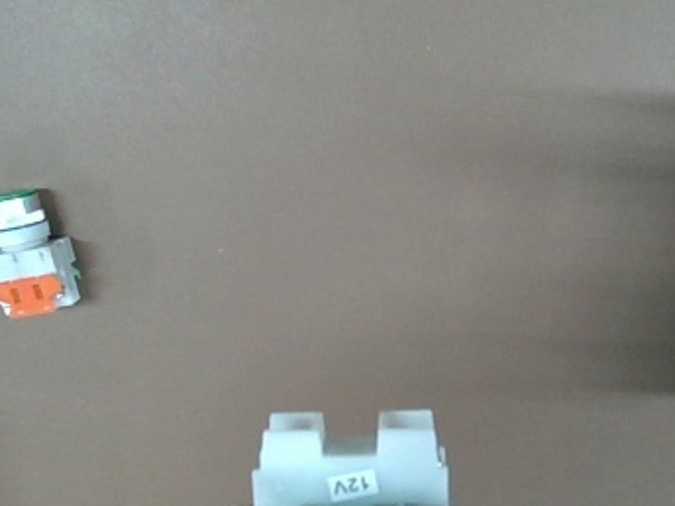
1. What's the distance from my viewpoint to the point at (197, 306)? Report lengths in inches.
17.0 inches
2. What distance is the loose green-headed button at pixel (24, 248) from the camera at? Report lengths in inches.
15.8 inches
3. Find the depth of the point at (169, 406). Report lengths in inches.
17.6 inches
